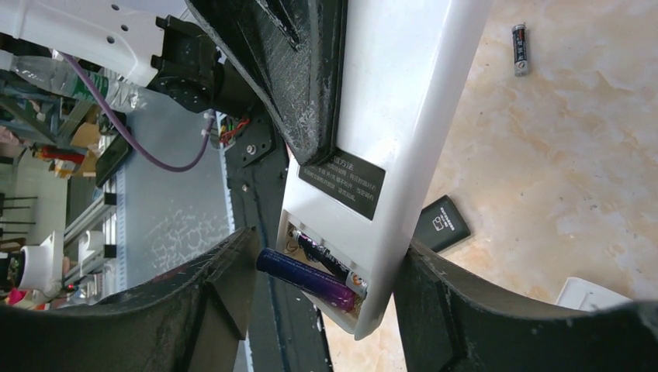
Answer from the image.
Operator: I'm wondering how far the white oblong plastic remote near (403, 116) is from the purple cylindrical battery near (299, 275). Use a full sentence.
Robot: The direct distance between the purple cylindrical battery near (299, 275) and the white oblong plastic remote near (403, 116) works out to 0.073 m.
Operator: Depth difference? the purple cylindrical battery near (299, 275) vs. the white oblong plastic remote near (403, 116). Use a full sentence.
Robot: Subtracting the depth of the white oblong plastic remote near (403, 116) from that of the purple cylindrical battery near (299, 275) gives 0.040 m.
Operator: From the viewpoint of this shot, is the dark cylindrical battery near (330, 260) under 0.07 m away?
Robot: no
